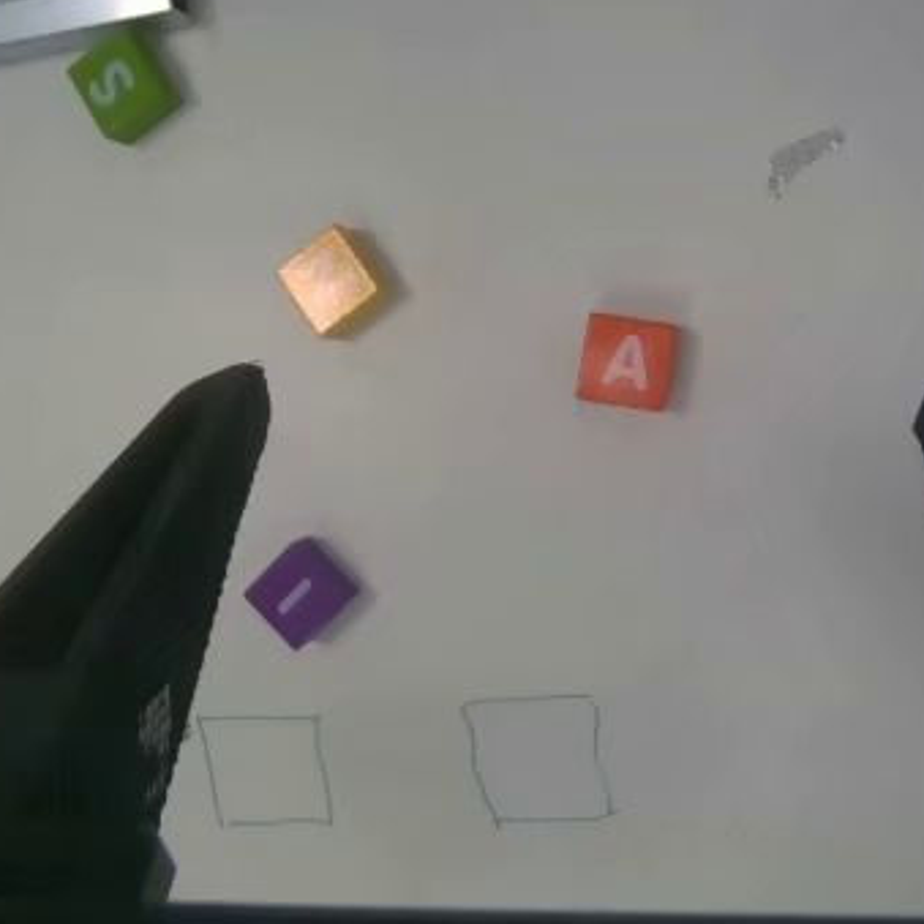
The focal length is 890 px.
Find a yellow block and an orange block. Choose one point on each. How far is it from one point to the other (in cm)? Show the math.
Yellow block: pixel (325, 273), depth ~ 31.5 cm
Orange block: pixel (628, 342), depth ~ 29.8 cm
Difference across the image ~ 10.9 cm
Depth difference = 31.5 - 29.8 = 1.7 cm
Straight-line distance = sqrt(difference across the image**2 + depth difference**2) = sqrt(10.9**2 + 1.7**2) = 11.0 cm
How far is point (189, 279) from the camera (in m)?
0.343
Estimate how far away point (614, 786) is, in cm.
32.5
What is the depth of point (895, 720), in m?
0.305
